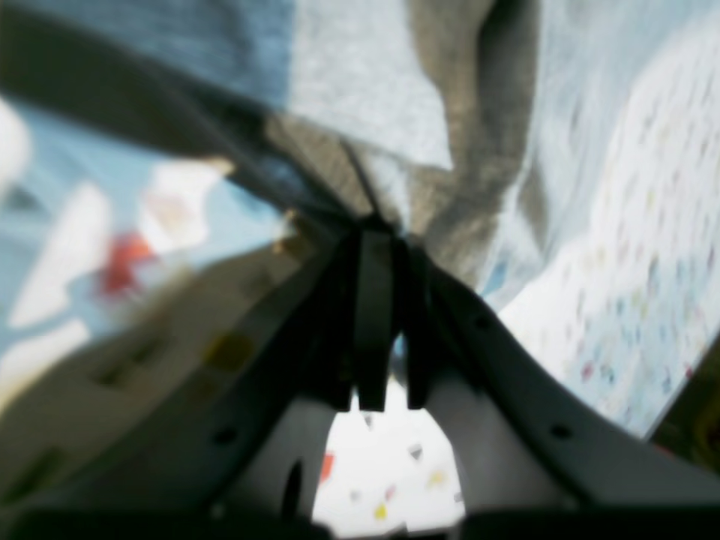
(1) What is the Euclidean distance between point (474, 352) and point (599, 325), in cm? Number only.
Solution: 20.7
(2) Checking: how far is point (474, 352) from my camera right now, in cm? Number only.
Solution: 7.2
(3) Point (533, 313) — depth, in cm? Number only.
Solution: 18.0
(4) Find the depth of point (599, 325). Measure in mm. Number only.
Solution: 237
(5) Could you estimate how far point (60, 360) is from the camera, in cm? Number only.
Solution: 8.5
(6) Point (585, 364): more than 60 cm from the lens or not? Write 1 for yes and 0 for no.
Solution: 0
